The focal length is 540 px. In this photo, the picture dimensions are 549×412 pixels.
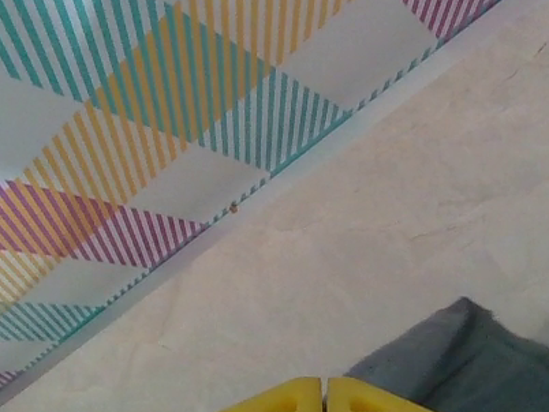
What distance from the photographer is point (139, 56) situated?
0.32m

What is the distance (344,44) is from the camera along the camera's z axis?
1.183 feet

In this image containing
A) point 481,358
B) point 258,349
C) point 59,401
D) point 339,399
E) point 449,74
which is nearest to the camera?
point 339,399

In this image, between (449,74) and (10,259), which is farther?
(10,259)

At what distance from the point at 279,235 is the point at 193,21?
0.611 ft

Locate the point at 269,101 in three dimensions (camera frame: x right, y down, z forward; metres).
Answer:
(-0.003, -0.075, 0.388)

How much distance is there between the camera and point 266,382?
41.5 cm

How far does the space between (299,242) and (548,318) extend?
188 mm

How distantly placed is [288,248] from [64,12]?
228 millimetres

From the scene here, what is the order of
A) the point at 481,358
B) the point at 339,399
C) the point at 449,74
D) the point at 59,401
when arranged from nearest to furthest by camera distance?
the point at 339,399 → the point at 481,358 → the point at 449,74 → the point at 59,401

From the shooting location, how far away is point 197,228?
508mm

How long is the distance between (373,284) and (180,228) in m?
0.20

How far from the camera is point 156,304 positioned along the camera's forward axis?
0.52m

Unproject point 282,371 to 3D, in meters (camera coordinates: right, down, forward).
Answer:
(0.006, 0.126, 0.408)

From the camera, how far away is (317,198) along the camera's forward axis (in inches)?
16.38

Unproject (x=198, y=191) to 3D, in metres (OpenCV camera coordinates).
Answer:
(-0.063, -0.012, 0.457)

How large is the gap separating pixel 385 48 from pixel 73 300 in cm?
39.7

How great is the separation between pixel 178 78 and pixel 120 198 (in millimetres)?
131

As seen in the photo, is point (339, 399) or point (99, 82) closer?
point (339, 399)

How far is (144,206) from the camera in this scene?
0.45m

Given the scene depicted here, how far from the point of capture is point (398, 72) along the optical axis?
401 millimetres

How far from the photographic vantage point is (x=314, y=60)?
36.5cm

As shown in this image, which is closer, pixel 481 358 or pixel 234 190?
pixel 481 358
